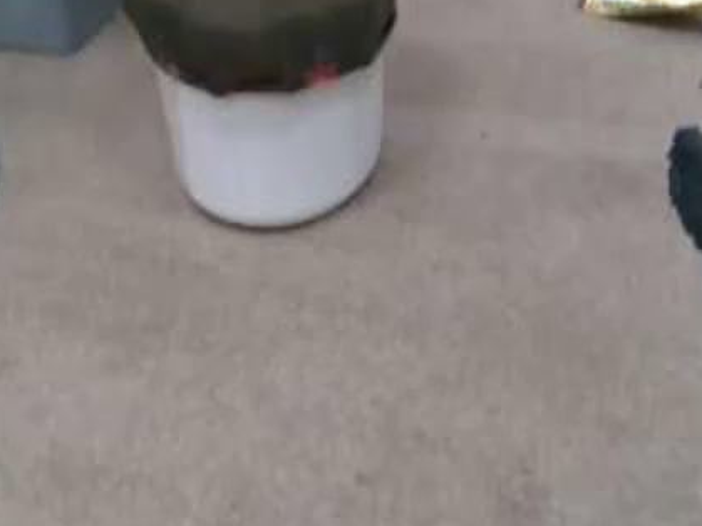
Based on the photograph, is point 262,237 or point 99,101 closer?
point 262,237

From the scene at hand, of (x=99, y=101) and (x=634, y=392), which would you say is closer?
(x=634, y=392)

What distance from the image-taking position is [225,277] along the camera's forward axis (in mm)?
673

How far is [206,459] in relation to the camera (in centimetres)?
53.0

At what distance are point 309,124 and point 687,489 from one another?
34.1 centimetres

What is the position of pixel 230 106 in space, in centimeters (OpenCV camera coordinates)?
(-10.1, -9.7, 67.1)

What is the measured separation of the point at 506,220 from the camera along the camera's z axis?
70.8 cm

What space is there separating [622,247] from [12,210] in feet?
1.774

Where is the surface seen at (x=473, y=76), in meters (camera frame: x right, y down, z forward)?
(0.129, -0.150, 0.890)

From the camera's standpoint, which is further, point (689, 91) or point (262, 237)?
point (689, 91)

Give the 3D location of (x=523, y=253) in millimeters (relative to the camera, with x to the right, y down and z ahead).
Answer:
(134, -6, 673)

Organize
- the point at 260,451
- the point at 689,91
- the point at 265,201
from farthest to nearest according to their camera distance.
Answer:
the point at 689,91
the point at 265,201
the point at 260,451

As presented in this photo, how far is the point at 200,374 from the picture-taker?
58.7cm

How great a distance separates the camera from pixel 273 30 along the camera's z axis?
62.9cm

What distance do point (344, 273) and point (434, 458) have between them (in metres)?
0.165

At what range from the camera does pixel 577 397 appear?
56.2cm

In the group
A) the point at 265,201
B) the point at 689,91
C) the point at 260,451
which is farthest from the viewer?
the point at 689,91

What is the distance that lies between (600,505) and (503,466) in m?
0.056

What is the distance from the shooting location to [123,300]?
0.653 meters

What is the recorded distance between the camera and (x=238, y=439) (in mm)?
544

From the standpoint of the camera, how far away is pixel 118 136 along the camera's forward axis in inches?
33.03

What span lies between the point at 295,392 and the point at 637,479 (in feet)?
0.706

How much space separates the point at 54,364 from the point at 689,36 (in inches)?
28.11
